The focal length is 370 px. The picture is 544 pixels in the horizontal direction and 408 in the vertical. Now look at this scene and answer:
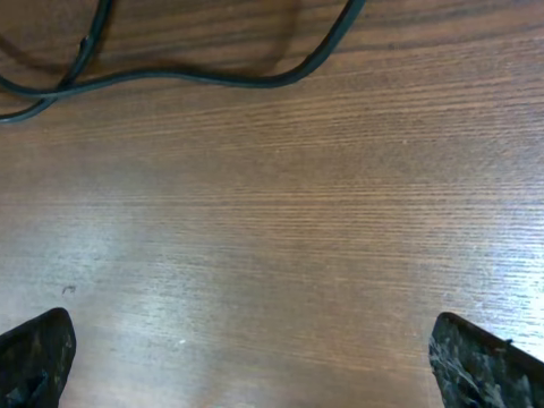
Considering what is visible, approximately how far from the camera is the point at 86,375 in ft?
1.04

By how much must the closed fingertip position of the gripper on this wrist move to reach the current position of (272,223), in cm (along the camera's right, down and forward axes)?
(0.5, -2.3, 11.7)

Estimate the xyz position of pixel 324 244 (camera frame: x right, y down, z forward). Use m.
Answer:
(0.029, 0.022, 0.206)

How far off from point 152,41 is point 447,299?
0.687 feet

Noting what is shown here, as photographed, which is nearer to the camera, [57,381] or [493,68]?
[57,381]

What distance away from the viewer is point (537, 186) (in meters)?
0.17

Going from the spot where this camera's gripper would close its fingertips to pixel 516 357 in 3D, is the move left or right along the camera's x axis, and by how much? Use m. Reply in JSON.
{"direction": "right", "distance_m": 0.051}

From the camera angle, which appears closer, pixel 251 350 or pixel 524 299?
pixel 524 299

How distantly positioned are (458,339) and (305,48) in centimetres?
14.1

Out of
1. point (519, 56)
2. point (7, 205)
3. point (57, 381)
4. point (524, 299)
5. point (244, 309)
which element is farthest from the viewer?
point (7, 205)

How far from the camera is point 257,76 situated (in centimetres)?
18.6

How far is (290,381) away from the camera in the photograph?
9.73 inches

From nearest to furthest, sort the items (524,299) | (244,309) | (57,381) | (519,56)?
1. (57,381)
2. (519,56)
3. (524,299)
4. (244,309)

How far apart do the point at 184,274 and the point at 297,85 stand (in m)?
0.14

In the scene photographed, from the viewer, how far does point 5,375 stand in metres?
0.07

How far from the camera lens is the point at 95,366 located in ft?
1.01

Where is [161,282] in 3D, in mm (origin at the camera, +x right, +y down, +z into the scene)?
(-77, 55, 253)

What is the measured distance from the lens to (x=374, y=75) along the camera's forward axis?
17.1 centimetres

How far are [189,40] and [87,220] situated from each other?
14.6 centimetres

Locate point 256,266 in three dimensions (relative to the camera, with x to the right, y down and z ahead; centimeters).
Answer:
(-1.0, 3.8, 22.5)

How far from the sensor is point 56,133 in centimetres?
23.8

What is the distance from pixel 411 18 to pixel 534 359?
0.14 meters

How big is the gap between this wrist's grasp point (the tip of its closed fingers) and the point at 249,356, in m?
0.17

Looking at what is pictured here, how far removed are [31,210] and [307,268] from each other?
0.21m

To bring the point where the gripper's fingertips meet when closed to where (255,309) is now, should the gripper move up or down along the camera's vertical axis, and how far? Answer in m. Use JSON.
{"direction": "down", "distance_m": 0.033}

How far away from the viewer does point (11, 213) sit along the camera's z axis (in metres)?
0.28

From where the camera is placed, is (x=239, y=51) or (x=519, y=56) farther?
(x=239, y=51)
